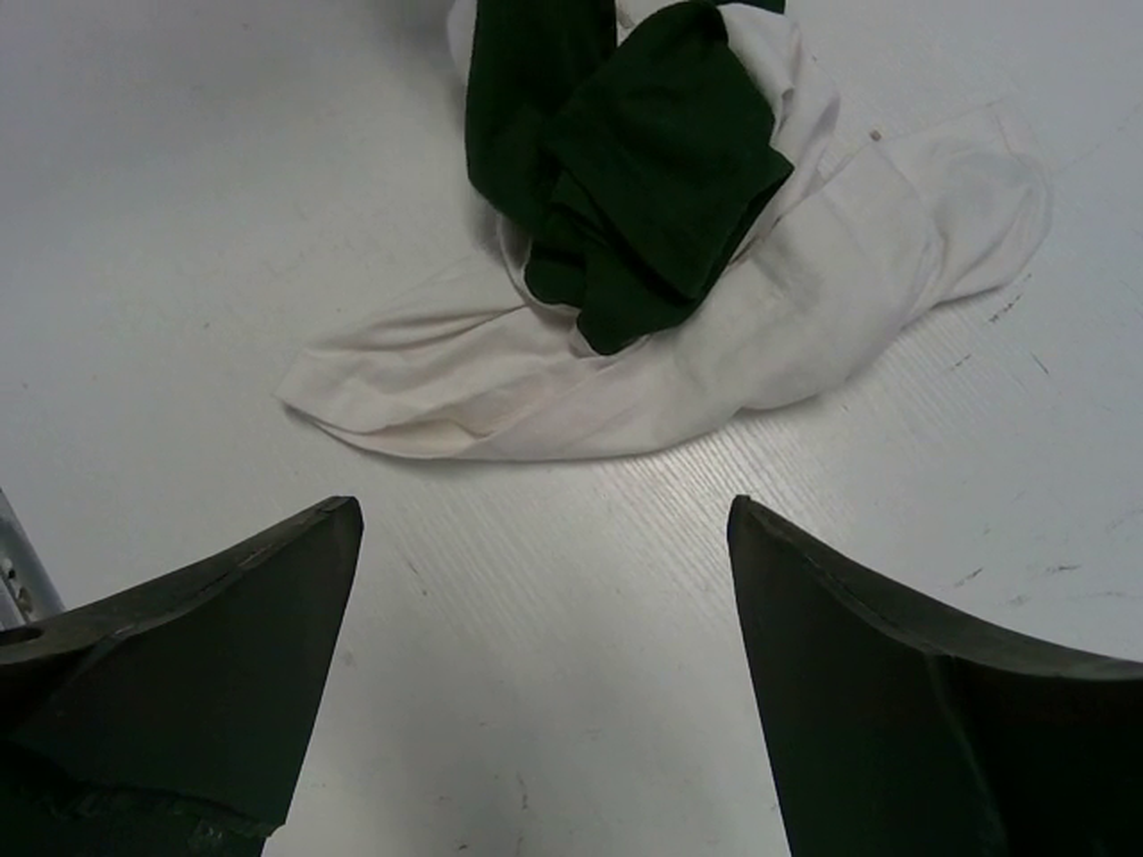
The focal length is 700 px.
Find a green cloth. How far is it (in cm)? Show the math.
Pixel: (625, 152)
Endpoints: (497, 206), (746, 74)
Apparent size = sqrt((746 - 497)^2 + (206 - 74)^2) = 282 px
Physical size ≈ 11.9 cm
Distance = focal length * physical size / apparent size = 700 * 11.9 / 282 = 29.5 cm
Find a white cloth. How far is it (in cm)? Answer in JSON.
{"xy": [458, 374], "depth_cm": 34.8}
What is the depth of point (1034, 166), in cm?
35.8
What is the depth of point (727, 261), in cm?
31.0
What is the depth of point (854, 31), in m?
0.377
